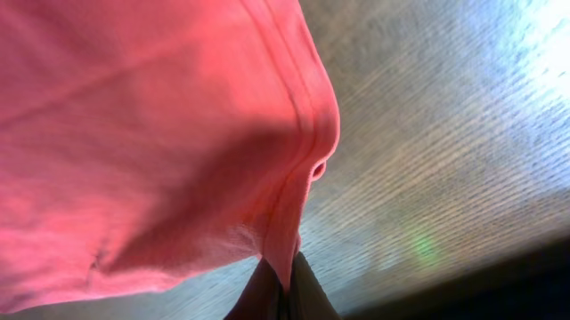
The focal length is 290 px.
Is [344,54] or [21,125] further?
[21,125]

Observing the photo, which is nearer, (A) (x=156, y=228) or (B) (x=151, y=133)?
(B) (x=151, y=133)

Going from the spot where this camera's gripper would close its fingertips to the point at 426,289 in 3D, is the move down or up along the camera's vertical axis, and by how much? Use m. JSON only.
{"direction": "down", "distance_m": 0.033}

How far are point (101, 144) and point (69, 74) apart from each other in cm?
3.0

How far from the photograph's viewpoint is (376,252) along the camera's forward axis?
13.7 centimetres

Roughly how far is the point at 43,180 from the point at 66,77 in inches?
2.42

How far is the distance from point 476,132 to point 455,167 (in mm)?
15

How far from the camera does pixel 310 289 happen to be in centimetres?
6.6

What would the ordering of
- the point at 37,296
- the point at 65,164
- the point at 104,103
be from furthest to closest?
the point at 37,296 > the point at 65,164 > the point at 104,103

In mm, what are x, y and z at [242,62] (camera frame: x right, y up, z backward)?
(-13, 31, -93)

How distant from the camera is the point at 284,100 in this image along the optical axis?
9.7 cm

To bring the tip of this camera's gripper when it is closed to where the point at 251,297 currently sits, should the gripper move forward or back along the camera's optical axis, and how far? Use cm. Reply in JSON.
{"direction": "back", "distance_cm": 3.2}

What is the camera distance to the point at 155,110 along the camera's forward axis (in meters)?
0.107

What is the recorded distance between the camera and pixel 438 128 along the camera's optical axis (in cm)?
9.7

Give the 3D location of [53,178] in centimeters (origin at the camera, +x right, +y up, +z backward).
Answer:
(-10.7, -0.9, -13.4)

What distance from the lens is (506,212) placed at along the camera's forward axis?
0.371ft

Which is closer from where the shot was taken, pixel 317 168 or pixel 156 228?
pixel 317 168

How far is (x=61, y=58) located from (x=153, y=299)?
0.528 feet

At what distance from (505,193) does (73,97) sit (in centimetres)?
16.8

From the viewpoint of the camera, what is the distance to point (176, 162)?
120 millimetres

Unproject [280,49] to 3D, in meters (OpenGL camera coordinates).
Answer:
(0.000, 0.034, -0.088)

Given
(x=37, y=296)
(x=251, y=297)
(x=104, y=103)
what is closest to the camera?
(x=251, y=297)

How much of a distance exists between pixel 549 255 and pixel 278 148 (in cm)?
12.6

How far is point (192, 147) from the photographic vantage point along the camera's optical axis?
11.5 centimetres

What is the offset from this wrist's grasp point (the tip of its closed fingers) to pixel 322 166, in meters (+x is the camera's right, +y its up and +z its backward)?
(0.015, 0.032, -0.014)

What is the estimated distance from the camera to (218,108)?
103 mm

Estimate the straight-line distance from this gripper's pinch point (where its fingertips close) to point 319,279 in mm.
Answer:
71
